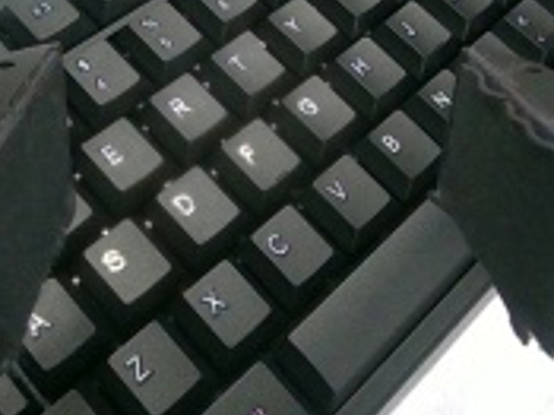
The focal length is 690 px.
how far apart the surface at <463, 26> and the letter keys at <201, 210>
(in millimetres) about 90 millimetres
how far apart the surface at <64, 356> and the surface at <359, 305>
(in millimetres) about 59 millimetres
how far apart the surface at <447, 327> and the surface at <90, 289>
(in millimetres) about 76 millimetres
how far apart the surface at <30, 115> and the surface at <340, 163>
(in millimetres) about 81 millimetres
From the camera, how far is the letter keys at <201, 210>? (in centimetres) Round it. about 14 centimetres
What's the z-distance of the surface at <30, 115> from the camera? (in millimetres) about 91 millimetres
